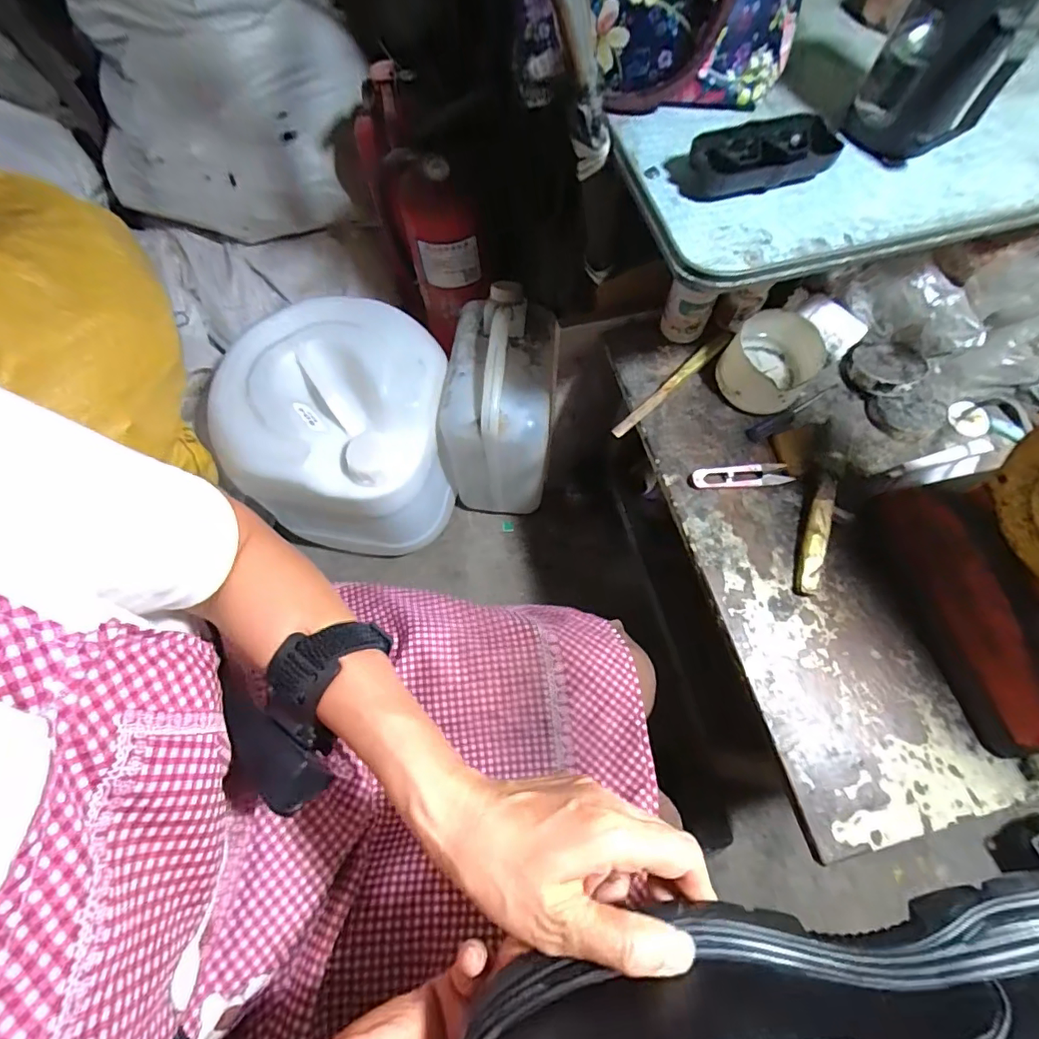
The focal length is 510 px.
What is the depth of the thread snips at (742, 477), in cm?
53.3
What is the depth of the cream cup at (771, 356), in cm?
54.6
